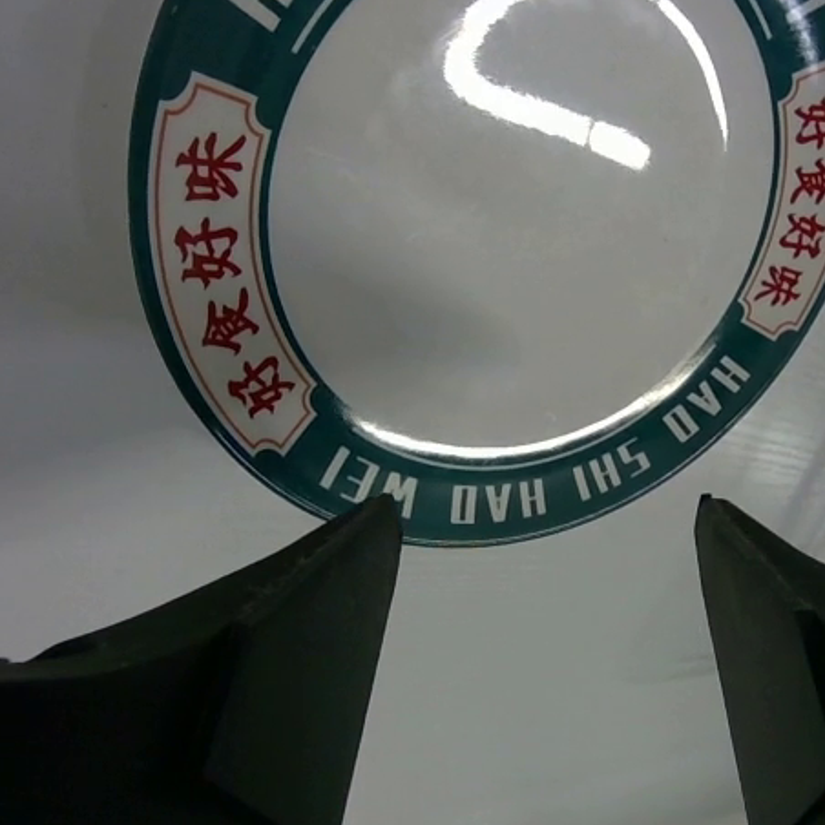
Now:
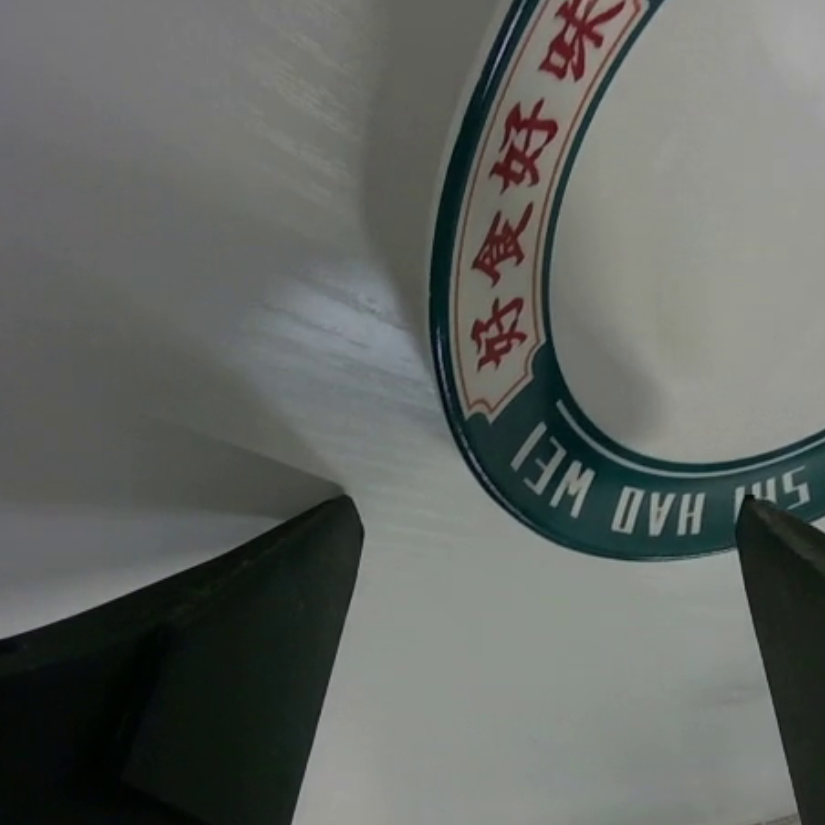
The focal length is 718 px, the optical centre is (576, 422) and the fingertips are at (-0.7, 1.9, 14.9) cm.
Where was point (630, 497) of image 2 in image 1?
[463, 493]
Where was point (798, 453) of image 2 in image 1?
[627, 426]
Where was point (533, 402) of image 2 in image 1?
[327, 432]
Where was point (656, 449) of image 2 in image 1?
[478, 449]
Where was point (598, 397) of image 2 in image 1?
[396, 417]
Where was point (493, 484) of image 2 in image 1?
[307, 503]
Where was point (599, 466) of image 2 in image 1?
[421, 473]
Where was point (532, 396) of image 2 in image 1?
[323, 428]
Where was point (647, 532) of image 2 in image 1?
[490, 519]
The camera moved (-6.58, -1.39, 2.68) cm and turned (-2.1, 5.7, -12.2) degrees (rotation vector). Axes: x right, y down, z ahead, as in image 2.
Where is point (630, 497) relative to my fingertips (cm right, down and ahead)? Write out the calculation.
Match in image 1: (463, 493)
Lens distortion: small
Corrected for the turn = (463, 493) rotated by (2.1, -5.7, 12.2) degrees = (379, 434)
Disparity in x = 379 − 630 = -251 px
Pixels from centre = 379 − 576 = -197 px
Depth = (focal length × move right − pixels from centre × move ahead) ÷ disparity = (718 × (-6.58) − (-197) × 2.68) ÷ (-251) = (-4724.44 − (-527.96)) ÷ (-251) = -4196.48 ÷ (-251) = 16.7 cm
Right of the camera = (x − centre x) × depth ÷ focal length = (630 − 576) × 16.7 ÷ 718 = 1.3 cm
Down from the camera = (y − centre y) × depth ÷ focal length = (497 − 422) × 16.7 ÷ 718 = 1.7 cm
Offset = (right, down, depth) − fingertips = (1.3, 1.7, 16.7) − (-0.7, 1.9, 14.9) = (2.0, -0.2, 1.8) cm
Between the fingers? maybe
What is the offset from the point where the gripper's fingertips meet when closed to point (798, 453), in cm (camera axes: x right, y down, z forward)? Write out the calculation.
Match in image 1: (627, 426)
Lens distortion: small
Corrected for the turn = (627, 426) rotated by (2.1, -5.7, 12.2) degrees = (557, 403)
Disparity in x = 557 − 798 = -241 px
Pixels from centre = 557 − 576 = -19 px
Depth = (focal length × move right − pixels from centre × move ahead) ÷ disparity = (718 × (-6.58) − (-19) × 2.68) ÷ (-241) = (-4724.44 − (-50.92)) ÷ (-241) = -4673.52 ÷ (-241) = 19.4 cm
Right of the camera = (x − centre x) × depth ÷ focal length = (798 − 576) × 19.4 ÷ 718 = 6.0 cm
Down from the camera = (y − centre y) × depth ÷ focal length = (453 − 422) × 19.4 ÷ 718 = 0.8 cm
Offset = (right, down, depth) − fingertips = (6.0, 0.8, 19.4) − (-0.7, 1.9, 14.9) = (6.7, -1.1, 4.5) cm
Between the fingers? no
